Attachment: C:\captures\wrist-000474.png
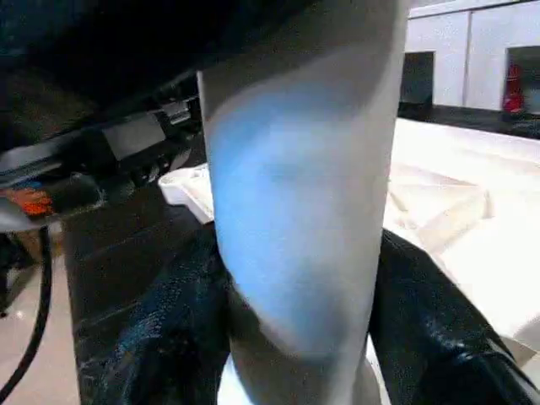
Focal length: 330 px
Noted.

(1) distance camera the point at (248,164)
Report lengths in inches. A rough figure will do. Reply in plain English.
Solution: It's 3 inches away.
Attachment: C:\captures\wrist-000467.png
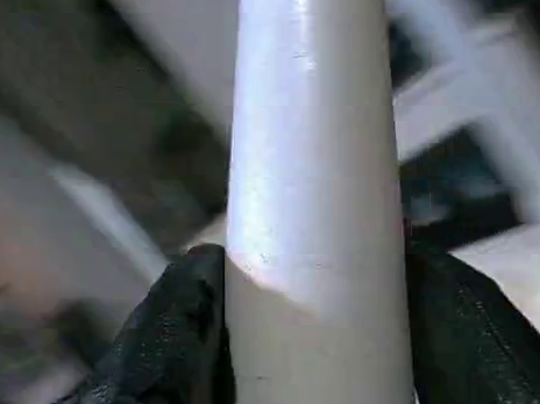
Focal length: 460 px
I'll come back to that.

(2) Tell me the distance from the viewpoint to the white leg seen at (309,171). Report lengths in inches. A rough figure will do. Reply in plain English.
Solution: 4 inches, roughly.
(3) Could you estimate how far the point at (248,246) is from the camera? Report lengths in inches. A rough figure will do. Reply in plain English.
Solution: Somewhere near 3 inches.
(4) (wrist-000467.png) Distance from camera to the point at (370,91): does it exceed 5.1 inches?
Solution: No.
